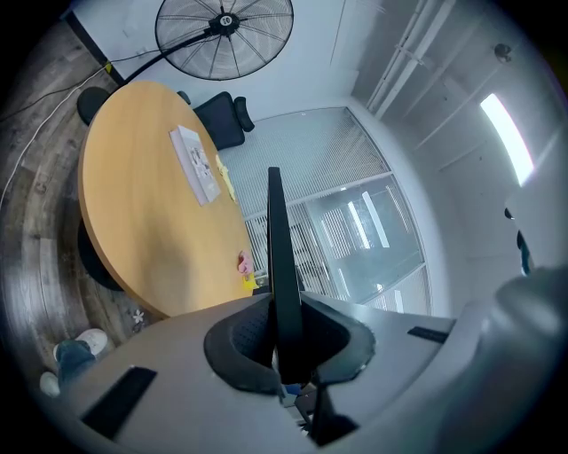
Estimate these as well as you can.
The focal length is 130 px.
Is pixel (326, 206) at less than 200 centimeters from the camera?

yes

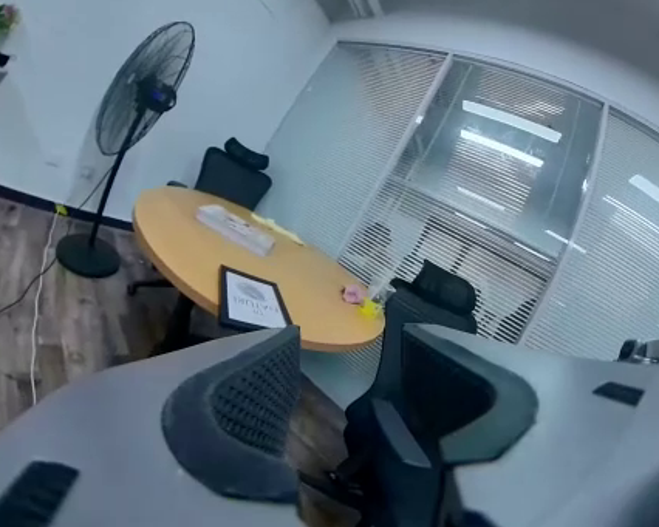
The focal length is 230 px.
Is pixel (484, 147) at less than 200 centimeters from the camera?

yes

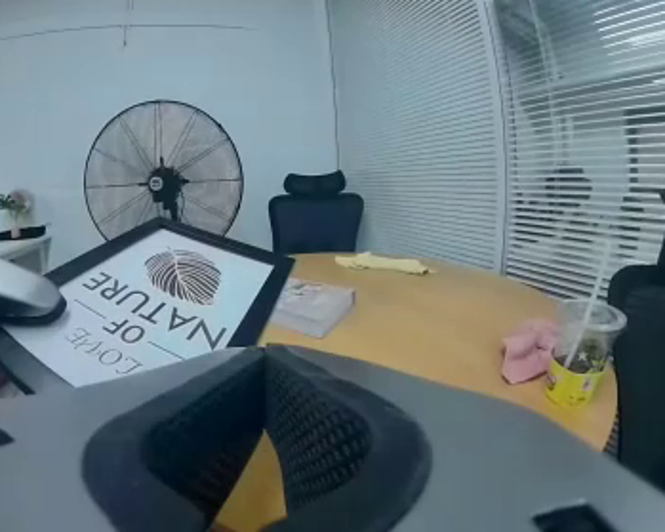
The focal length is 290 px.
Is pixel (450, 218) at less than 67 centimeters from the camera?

no

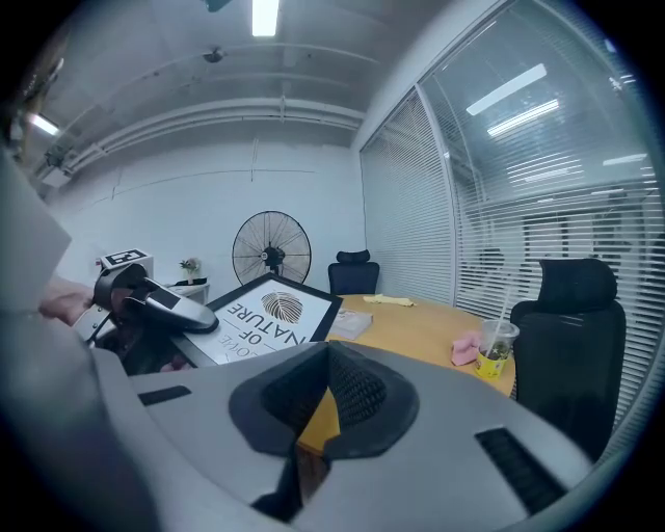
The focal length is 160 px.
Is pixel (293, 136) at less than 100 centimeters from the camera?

no

